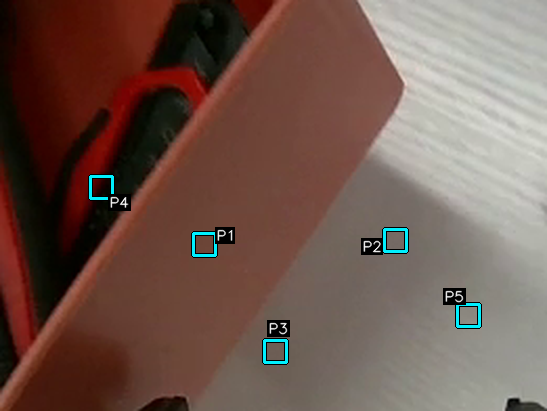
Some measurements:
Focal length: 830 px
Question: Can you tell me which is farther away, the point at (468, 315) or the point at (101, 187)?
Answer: The point at (468, 315).

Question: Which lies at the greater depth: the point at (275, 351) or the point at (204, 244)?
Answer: the point at (275, 351)

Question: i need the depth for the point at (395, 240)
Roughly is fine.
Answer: Close to 24 cm.

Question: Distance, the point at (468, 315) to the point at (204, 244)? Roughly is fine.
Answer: My estimate is 11 cm.

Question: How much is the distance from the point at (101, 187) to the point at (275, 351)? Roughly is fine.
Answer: It comes to 9 cm.

